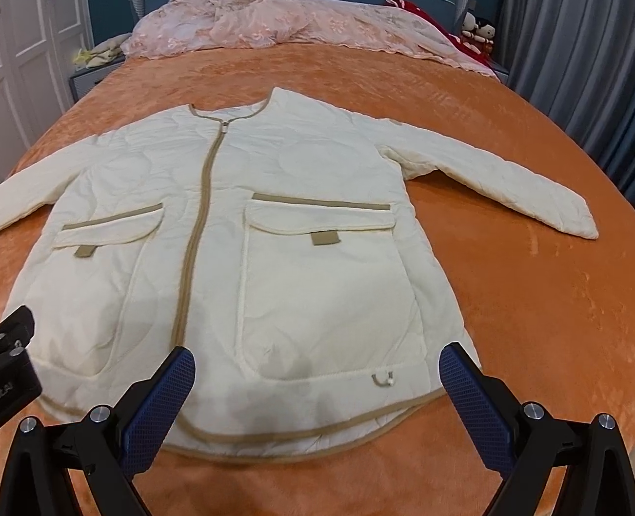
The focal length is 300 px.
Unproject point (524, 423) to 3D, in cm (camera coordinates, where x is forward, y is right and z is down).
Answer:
(5.9, 5.7, 4.5)

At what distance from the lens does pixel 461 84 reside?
87.1cm

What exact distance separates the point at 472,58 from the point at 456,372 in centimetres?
163.2

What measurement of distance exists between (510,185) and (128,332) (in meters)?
0.55

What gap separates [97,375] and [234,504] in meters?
0.15

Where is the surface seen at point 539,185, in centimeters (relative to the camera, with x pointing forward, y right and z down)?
(43.9, 41.2, -13.7)

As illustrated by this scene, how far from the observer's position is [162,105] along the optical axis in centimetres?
58.2

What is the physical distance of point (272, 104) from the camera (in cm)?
50.7

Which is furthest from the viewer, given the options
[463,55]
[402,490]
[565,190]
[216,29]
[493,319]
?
[463,55]

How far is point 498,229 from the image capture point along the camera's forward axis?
0.37 meters

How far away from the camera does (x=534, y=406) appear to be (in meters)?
0.06

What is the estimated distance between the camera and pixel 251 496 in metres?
0.17

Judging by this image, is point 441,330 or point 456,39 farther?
point 456,39

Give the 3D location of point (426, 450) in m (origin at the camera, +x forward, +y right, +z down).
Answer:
(0.193, 0.087, 0.153)

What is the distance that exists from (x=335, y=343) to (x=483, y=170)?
0.38 m

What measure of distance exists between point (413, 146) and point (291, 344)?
0.34 m

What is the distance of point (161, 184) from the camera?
34.8 cm

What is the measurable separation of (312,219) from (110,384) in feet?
0.83

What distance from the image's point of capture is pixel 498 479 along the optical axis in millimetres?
172

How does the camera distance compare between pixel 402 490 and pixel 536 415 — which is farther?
pixel 402 490

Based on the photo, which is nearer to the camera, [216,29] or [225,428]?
[225,428]

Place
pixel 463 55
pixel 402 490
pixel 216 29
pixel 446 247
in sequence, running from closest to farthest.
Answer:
pixel 402 490, pixel 446 247, pixel 216 29, pixel 463 55

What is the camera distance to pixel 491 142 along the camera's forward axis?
1.881ft
